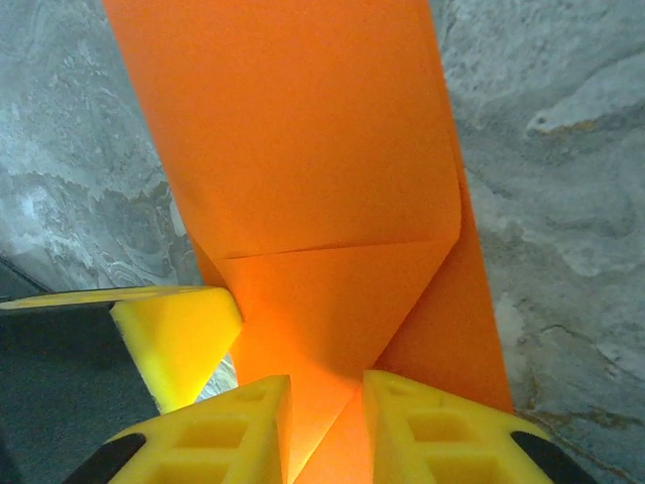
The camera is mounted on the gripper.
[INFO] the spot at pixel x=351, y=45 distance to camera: 2.8 in.
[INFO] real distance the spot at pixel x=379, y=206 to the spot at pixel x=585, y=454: 2.2 in.
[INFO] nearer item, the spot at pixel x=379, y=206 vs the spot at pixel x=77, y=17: The spot at pixel x=379, y=206.
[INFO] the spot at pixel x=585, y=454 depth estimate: 2.6 in.
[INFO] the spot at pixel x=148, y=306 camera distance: 3.9 in.
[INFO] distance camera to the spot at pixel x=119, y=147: 6.0 in.
